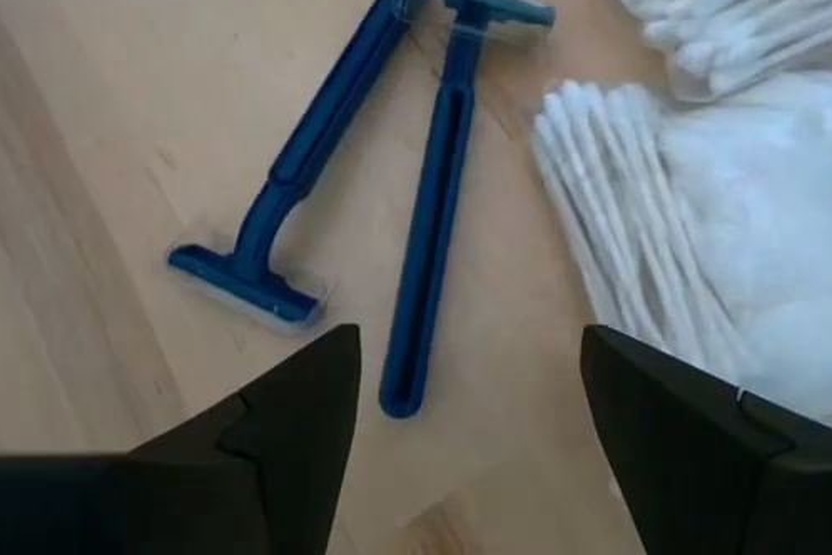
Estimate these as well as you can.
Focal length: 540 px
<question>How far must the end effector move forward until its tips are level with the dark blue razor @ column 485, row 5?</question>
<answer>6.1 centimetres or so.</answer>
<question>Q: in the gripper's own frame, how should the end effector translate to align with the dark blue razor @ column 485, row 5?</question>
<answer>The move is 0.5 centimetres to the right and 7.0 centimetres up.</answer>
